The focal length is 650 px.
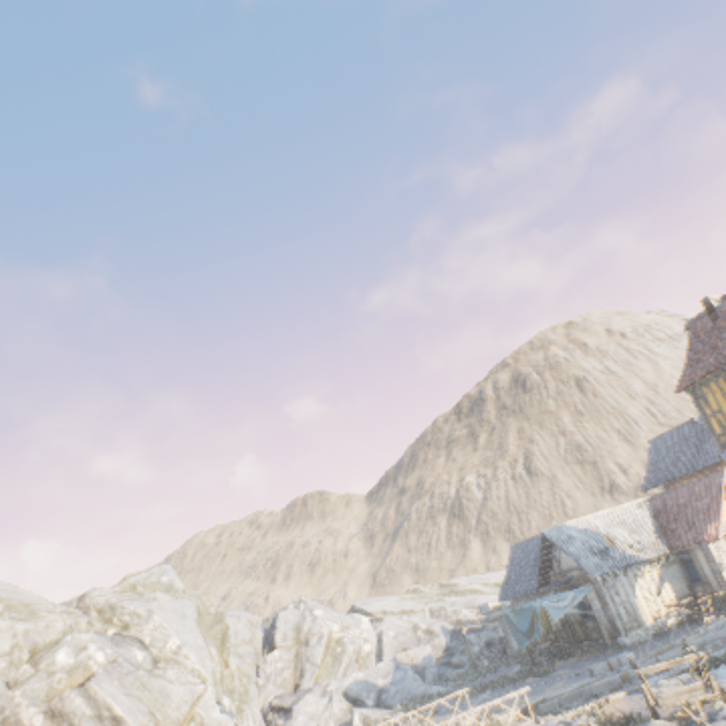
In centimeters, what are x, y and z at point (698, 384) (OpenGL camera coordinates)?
(1417, -108, -2789)

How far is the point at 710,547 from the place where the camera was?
32089 millimetres

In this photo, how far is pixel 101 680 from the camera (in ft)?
103

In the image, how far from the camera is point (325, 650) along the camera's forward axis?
39.3 meters

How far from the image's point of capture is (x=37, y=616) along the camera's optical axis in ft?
114

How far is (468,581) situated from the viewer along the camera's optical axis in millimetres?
56987

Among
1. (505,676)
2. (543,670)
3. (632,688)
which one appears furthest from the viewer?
(505,676)

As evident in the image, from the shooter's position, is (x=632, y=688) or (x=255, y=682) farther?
(x=255, y=682)

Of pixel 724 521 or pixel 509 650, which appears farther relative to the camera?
pixel 509 650

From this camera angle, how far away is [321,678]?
37565mm

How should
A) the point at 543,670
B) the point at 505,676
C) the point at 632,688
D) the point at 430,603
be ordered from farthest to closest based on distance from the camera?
the point at 430,603 > the point at 505,676 > the point at 543,670 > the point at 632,688

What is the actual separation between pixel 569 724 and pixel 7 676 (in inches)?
1056

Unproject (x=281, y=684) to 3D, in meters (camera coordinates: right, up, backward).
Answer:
(-5.03, -19.78, -37.75)

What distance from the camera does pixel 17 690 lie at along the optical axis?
97.5ft

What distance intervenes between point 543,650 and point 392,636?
10923mm

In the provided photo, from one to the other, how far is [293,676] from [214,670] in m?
4.88

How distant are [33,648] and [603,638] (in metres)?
29.1

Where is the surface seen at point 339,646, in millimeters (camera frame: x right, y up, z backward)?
(-1538, -18333, -39968)

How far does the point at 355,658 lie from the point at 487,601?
13.9m

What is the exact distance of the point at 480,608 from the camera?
160 feet

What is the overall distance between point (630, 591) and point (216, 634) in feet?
84.7

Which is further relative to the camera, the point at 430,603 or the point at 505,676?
the point at 430,603

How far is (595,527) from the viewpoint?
115ft
